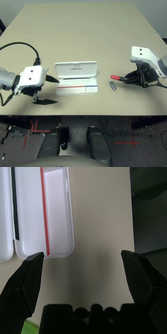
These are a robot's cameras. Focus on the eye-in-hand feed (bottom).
Does the point at 145,273 or the point at 69,296 sit farther from the camera? point at 69,296
Does the point at 36,219 or the point at 158,302 sit farther from the camera? point at 36,219
How far from the camera would you say the green highlighter located at 30,328 is (centimeters)? A rough figure will do. Number only. 19
How much is the distance from the green highlighter located at 30,328 to the point at 69,296 (centimeters)? A rough figure will do. Number only. 7
Please report the distance between the lens and the point at 71,304. Answer in centimeters. A rough figure will do. Number only. 19
What distance is there between the point at 158,302 and the point at 52,230 (centimeters)? A rough figure will do. Number only. 16
Depth estimate for the point at 36,244, please. Answer in centimeters. A rough figure will do. Number only. 20
How far is it from the point at 36,244 over to the point at 36,219 (centimeters)? A rough figure will do. Number only. 4
